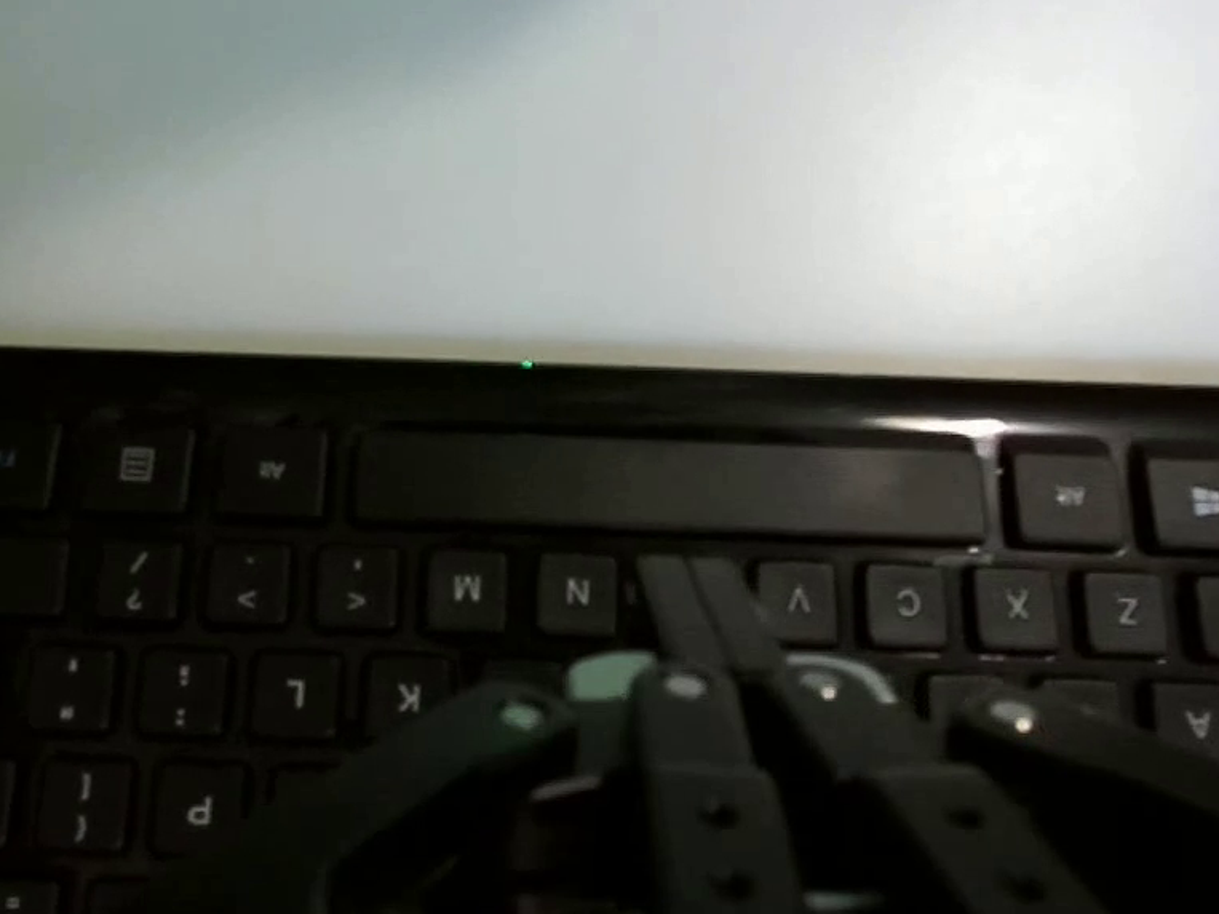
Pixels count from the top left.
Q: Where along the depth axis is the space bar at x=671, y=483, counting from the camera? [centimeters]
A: 21cm.
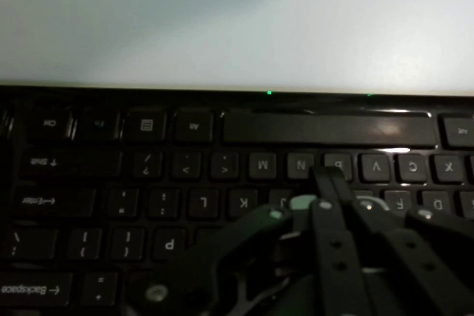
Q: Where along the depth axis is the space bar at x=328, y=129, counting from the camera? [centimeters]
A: 19cm.
